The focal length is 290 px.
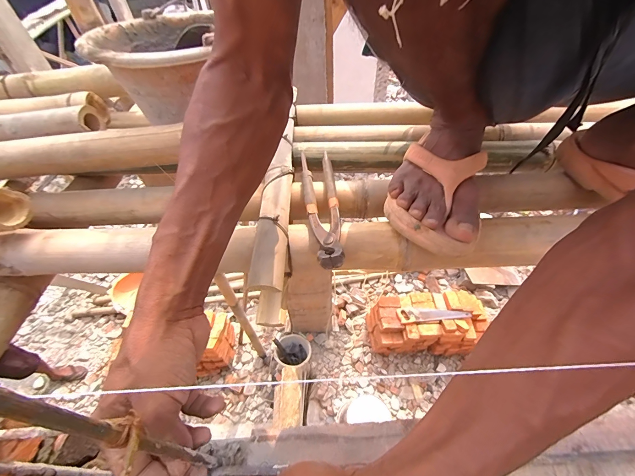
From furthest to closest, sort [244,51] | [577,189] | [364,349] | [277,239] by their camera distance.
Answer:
[364,349]
[577,189]
[277,239]
[244,51]

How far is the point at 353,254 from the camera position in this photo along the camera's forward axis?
1.144 ft

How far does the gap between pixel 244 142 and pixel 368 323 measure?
88.26 inches

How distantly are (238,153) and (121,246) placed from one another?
0.209 meters

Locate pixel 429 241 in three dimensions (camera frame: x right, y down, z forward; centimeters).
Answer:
(11.9, 0.4, 30.9)

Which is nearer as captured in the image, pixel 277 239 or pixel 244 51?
pixel 244 51

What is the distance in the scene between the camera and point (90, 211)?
1.367 ft

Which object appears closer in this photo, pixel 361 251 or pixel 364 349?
pixel 361 251

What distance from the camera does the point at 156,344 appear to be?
0.699 ft

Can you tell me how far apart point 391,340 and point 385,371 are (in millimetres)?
333

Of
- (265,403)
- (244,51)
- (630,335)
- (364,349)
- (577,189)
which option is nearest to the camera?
(630,335)

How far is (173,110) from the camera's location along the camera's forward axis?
16.18 inches

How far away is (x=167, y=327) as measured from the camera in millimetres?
223

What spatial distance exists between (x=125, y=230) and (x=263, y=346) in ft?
6.951

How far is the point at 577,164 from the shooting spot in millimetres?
403

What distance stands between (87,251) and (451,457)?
0.421 m

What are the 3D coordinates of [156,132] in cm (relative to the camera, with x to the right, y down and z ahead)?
(-20.3, -13.4, 37.0)

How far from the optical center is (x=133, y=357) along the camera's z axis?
0.207 m

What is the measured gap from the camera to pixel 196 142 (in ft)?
0.838

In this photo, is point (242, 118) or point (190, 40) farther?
point (190, 40)

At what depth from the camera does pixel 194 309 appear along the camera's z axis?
251mm

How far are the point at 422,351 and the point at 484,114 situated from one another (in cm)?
220.3

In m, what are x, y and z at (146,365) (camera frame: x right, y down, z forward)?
(-0.120, 0.090, 0.206)
